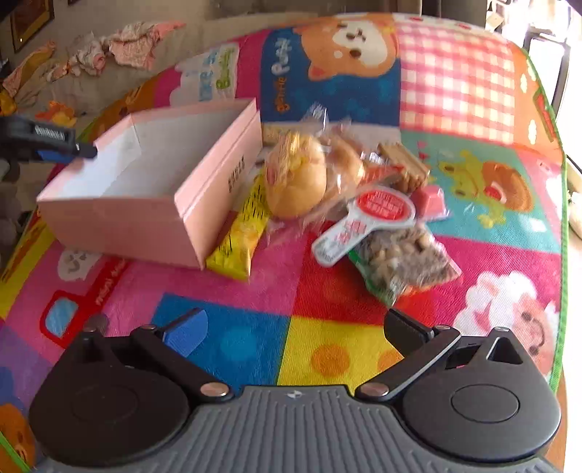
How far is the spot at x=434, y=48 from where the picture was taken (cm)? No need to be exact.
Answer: 28 cm
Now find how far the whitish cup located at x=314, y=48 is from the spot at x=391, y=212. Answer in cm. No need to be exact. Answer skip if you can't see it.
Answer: skip
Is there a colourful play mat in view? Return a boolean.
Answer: True
